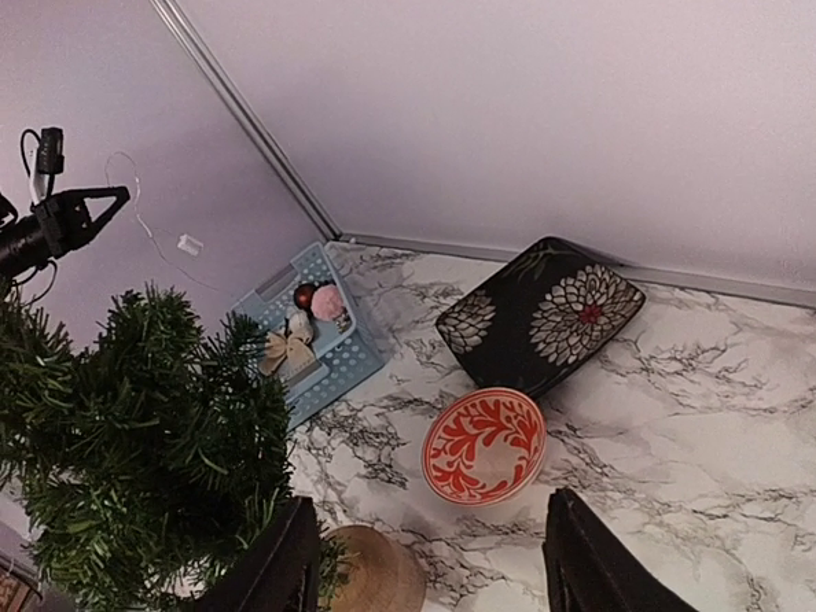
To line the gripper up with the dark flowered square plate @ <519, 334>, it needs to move 4.1 in to the right.
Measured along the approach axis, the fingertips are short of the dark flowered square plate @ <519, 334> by 15.1 in.
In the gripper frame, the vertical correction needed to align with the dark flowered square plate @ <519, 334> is 7.8 in down.
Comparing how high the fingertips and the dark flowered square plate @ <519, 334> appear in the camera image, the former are lower.
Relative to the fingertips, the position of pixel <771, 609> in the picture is lower.
